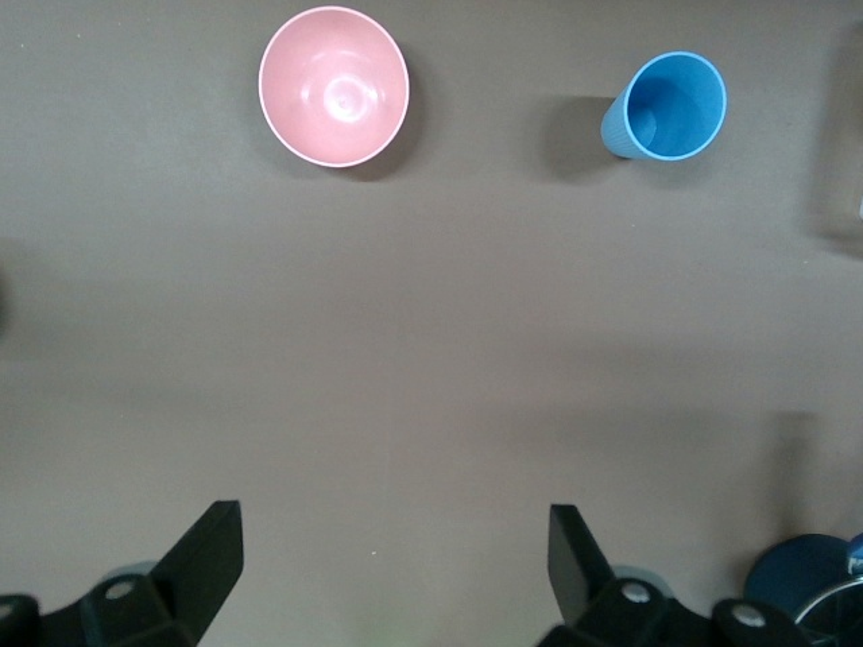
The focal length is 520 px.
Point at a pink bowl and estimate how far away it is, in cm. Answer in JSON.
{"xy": [333, 84], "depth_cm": 50.2}
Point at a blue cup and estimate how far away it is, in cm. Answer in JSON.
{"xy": [666, 115], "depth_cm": 49.3}
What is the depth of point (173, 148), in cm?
52.7
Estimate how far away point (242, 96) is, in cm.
51.6
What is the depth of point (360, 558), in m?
0.617
